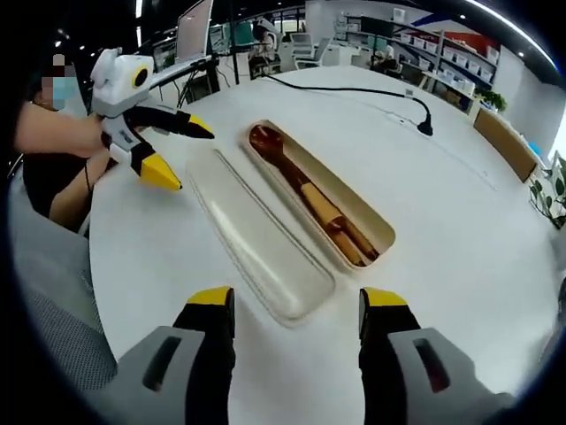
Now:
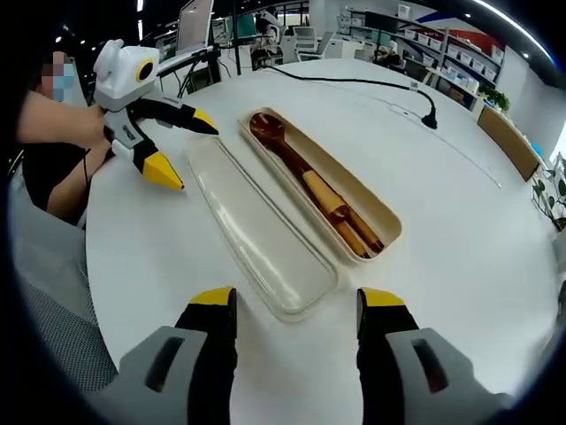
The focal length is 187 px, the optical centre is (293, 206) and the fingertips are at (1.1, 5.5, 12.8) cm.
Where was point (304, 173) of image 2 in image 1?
[302, 186]
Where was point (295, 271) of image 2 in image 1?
[294, 278]
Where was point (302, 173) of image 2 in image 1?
[301, 186]
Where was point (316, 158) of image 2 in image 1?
[314, 171]
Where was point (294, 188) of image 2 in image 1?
[292, 199]
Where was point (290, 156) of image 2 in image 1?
[289, 168]
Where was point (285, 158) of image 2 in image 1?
[283, 170]
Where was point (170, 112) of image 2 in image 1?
[166, 118]
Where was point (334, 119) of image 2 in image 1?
[331, 129]
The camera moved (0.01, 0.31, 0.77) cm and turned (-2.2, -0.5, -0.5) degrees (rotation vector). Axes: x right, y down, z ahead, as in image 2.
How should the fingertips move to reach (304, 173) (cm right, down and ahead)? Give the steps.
In image 1: (302, 186)
Lens distortion: small
Without the rotation = (302, 186) rotated by (2.2, 0.5, 0.5) degrees = (304, 179)
Parallax in y = 179 - 173 = 6 px, too small to triangulate
Estimated depth: about 16.5 cm
Right of the camera = (x - centre x) * depth / focal length = (304 - 293) * 16.5 / 187 = 1.0 cm
Down from the camera = (y - centre y) * depth / focal length = (173 - 206) * 16.5 / 187 = -2.9 cm
From the fingertips = (right, down, depth) - fingertips = (1.0, -2.9, 16.5) - (1.1, 5.5, 12.8) = (-0.1, -8.4, 3.7) cm
Would the fingertips close on that exact spot? no
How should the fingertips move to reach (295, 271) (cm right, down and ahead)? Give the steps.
In image 1: (294, 278)
Lens distortion: small
Without the rotation = (294, 278) rotated by (2.2, 0.5, 0.5) degrees = (295, 270)
Parallax in y = 270 - 271 = -1 px, too small to triangulate
Estimated depth: about 13.4 cm
Right of the camera: about 0.2 cm
Down from the camera: about 4.9 cm
From the fingertips = (right, down, depth) - fingertips = (0.2, 4.9, 13.4) - (1.1, 5.5, 12.8) = (-0.9, -0.6, 0.6) cm
Would the fingertips close on that exact spot? maybe
